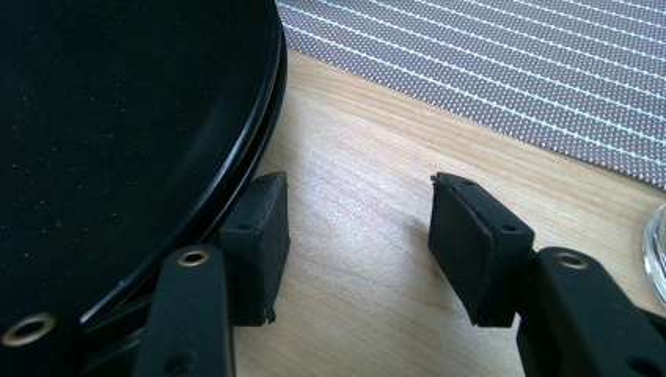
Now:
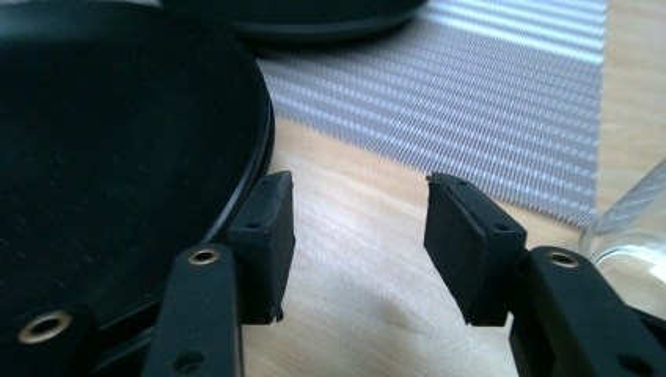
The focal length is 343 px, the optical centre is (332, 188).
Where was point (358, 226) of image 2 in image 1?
[389, 186]
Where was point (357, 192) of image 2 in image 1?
[387, 143]
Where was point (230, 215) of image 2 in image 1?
[230, 173]
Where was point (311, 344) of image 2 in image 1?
[332, 327]
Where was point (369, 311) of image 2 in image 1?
[402, 289]
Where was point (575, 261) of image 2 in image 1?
on the gripper
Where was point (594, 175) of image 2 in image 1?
out of view
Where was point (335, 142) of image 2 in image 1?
[360, 81]
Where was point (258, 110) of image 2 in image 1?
[265, 36]
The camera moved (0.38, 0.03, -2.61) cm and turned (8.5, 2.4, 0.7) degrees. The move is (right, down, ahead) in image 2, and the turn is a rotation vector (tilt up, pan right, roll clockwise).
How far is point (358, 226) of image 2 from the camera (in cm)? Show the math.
Same point in image 1: (389, 186)
Lens distortion: small
Without the rotation = (389, 186) rotated by (-8.5, -2.4, -0.7) degrees = (375, 236)
Parallax in x = 375 - 358 = 17 px
Pixels from centre = 375 - 332 = 43 px
Depth = (focal length × move right - pixels from centre × move ahead) / parallax = (343 × 0.38 - 43 × (-2.61)) / 17 = (130.34 - (-112.23)) / 17 = 242.57 / 17 = 14.3 cm
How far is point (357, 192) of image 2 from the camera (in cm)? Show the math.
Same point in image 1: (387, 143)
Lens distortion: small
Without the rotation = (387, 143) rotated by (-8.5, -2.4, -0.7) degrees = (372, 194)
Parallax in x = 372 - 357 = 15 px
Pixels from centre = 372 - 332 = 40 px
Depth = (focal length × move right - pixels from centre × move ahead) / parallax = (343 × 0.38 - 40 × (-2.61)) / 15 = (130.34 - (-104.4)) / 15 = 234.74 / 15 = 15.6 cm
